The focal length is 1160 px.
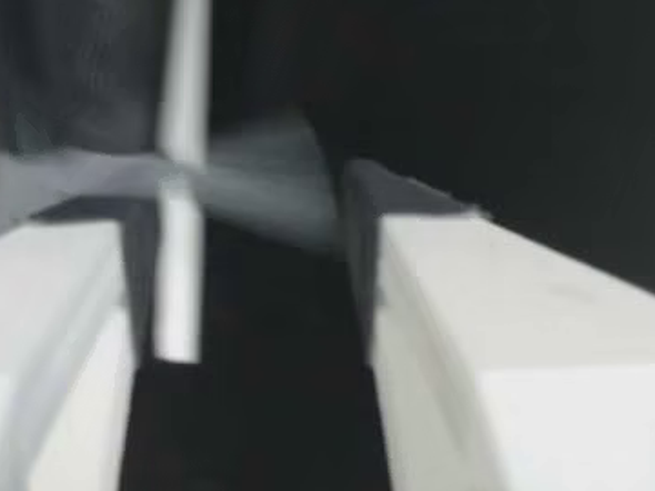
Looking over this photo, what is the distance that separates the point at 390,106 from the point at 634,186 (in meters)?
0.074

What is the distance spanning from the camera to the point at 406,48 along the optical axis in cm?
33.3

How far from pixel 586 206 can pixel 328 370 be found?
9.1cm

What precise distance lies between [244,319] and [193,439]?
43 mm

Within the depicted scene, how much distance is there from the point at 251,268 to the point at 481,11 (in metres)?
0.101

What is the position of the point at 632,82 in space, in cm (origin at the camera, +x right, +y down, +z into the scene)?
(8.6, -4.6, 33.3)

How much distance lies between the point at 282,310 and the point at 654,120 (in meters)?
0.121

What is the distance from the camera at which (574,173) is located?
340mm

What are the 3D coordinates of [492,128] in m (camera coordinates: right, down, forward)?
(0.047, -0.034, 0.337)

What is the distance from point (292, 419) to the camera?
1.192 ft

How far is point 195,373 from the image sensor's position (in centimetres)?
36.1

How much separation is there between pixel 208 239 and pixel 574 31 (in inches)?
4.81

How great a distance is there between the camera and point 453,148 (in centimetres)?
33.9

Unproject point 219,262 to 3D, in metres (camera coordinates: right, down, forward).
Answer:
(-0.033, 0.005, 0.353)

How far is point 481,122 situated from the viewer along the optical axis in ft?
1.106

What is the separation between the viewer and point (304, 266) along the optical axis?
0.352 metres

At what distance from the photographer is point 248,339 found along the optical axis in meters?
0.358

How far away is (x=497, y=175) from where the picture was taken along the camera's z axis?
1.118 feet
